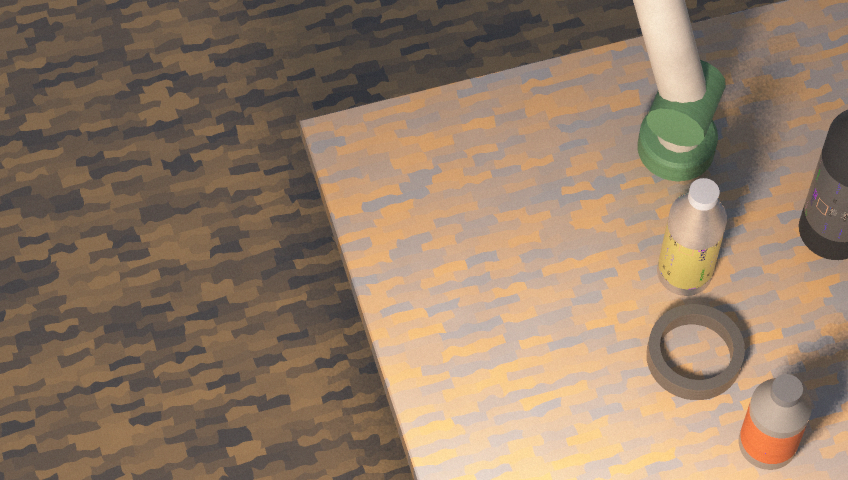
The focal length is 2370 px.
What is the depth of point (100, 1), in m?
3.435
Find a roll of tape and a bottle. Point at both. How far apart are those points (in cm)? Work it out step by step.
Roll of tape: at (705, 320), depth ≈ 247.4 cm
Bottle: at (775, 422), depth ≈ 232.5 cm
Difference in the image plane ≈ 10.8 cm
Depth difference = 247.4 − 232.5 = 14.9 cm
Straight-line distance = √(difference in the image plane² + depth difference²) = √(10.8² + 14.9²) = 18.4 cm
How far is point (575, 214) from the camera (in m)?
2.549
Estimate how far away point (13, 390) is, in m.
3.133
